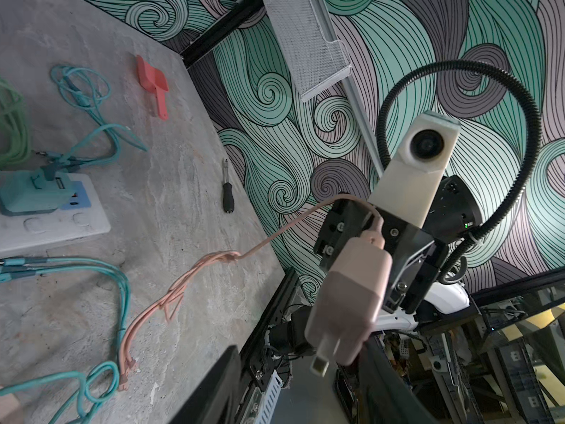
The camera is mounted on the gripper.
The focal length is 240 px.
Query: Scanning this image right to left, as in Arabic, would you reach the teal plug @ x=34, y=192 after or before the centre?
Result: after
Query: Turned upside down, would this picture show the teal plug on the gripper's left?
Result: no
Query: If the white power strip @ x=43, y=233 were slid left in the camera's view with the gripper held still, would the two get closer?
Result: no
